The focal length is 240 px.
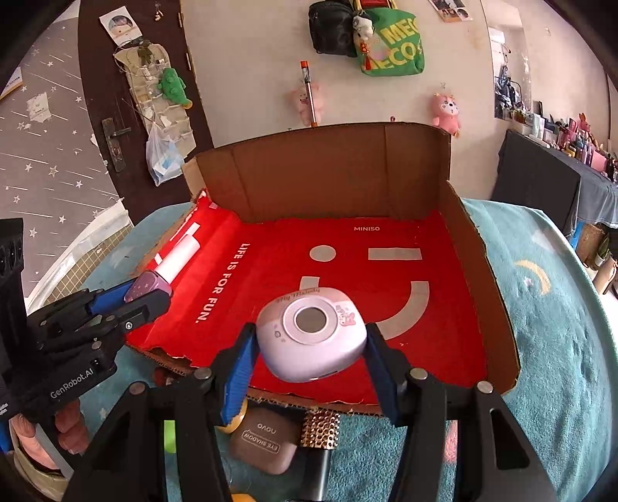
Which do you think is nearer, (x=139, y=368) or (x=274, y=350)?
(x=274, y=350)

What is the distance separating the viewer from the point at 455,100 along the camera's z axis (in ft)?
2.767

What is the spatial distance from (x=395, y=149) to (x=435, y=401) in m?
0.274

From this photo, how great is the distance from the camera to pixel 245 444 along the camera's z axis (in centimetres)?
13.0

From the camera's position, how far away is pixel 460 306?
0.591 ft

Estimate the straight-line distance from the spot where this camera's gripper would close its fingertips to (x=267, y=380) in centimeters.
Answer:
8.4

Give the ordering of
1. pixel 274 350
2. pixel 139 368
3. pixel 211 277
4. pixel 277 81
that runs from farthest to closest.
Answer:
pixel 277 81
pixel 211 277
pixel 139 368
pixel 274 350

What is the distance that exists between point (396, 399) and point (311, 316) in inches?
2.01

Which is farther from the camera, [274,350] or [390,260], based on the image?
[390,260]

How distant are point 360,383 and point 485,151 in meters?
1.508

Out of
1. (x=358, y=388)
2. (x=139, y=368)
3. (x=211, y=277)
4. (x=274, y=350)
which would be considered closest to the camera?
(x=274, y=350)

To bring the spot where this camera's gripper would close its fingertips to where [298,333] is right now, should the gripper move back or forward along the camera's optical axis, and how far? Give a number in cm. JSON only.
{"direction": "back", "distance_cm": 3.3}

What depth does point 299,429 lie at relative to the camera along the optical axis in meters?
0.137

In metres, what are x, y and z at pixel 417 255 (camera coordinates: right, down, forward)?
(0.128, -0.015, 0.261)

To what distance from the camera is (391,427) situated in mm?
137

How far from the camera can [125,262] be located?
0.387 metres

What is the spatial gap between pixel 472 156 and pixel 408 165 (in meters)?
1.258

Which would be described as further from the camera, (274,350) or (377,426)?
(377,426)

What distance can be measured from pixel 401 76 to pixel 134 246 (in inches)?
52.44

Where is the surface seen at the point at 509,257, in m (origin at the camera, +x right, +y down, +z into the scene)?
(0.264, -0.014, 0.230)

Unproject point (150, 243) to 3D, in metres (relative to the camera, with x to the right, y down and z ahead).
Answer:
(-0.341, -0.052, 0.423)

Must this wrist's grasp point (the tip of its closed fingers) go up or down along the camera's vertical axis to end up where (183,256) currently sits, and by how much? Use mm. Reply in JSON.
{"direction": "up", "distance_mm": 46}

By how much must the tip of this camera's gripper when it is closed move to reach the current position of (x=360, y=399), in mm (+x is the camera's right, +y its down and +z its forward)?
(37, 62, 25)

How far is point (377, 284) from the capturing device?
0.792 feet

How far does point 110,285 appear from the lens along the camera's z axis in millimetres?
338

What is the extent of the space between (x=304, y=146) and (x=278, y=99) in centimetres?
112.7

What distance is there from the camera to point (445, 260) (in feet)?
0.743
